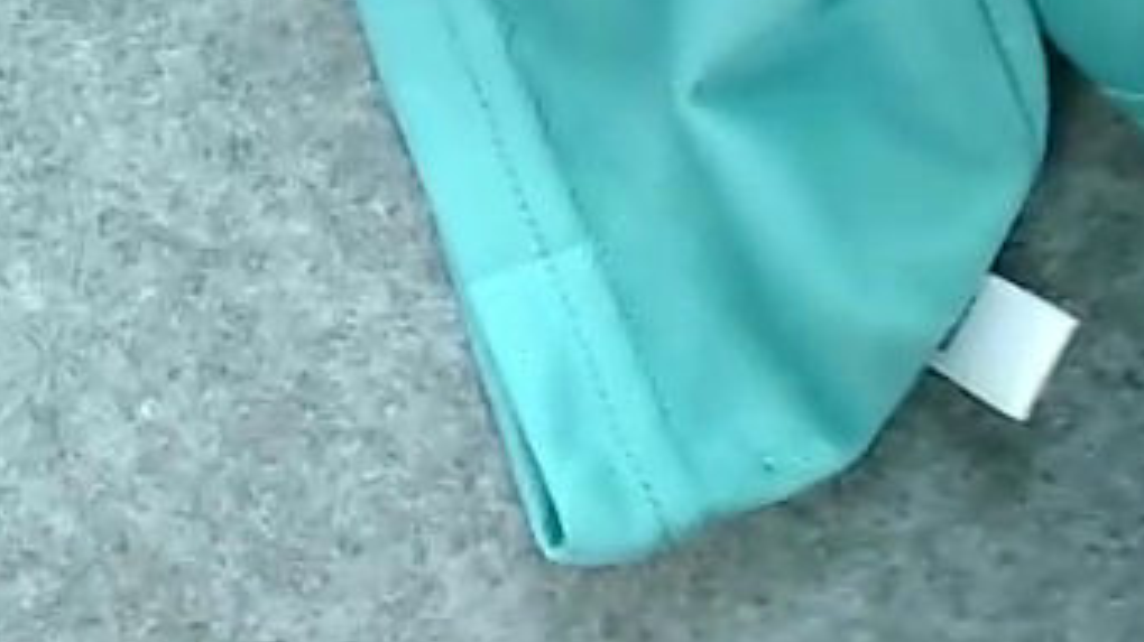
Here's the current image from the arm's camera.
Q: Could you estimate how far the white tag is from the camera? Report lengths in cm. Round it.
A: 18
